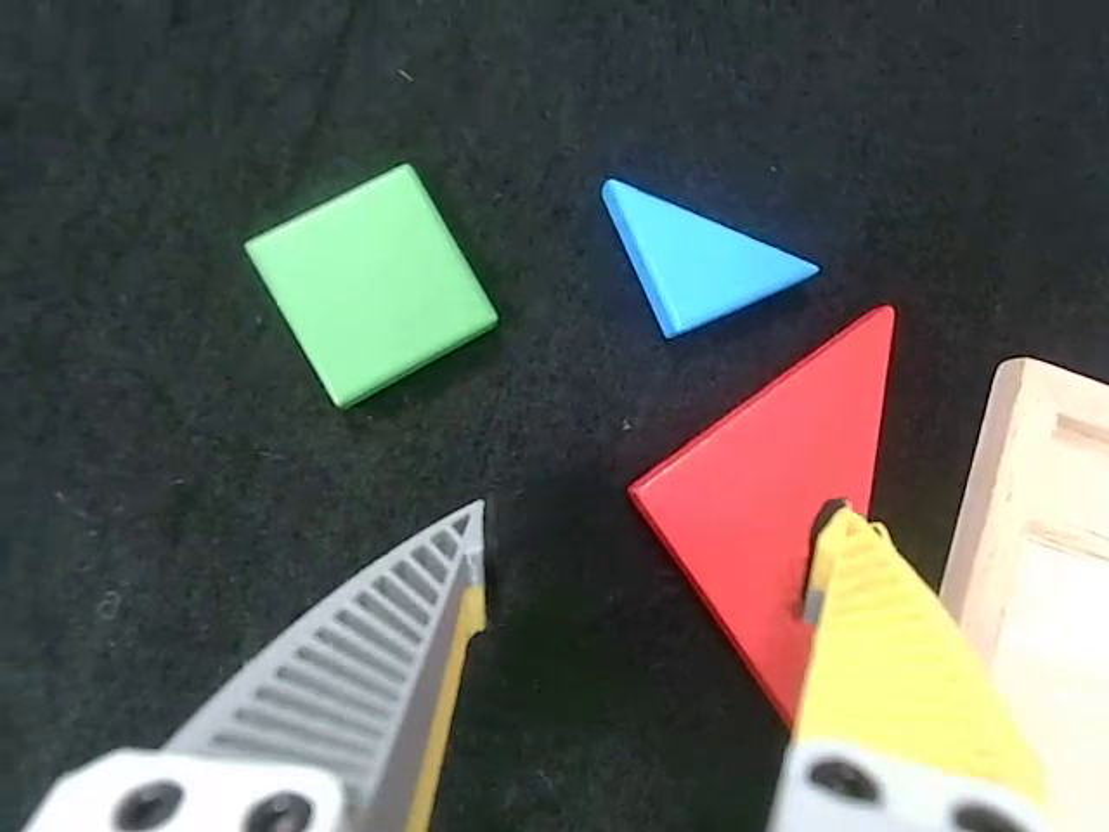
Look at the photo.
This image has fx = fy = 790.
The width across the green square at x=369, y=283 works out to 34 millimeters.
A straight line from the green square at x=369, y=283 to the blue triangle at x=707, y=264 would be 67 millimeters long.
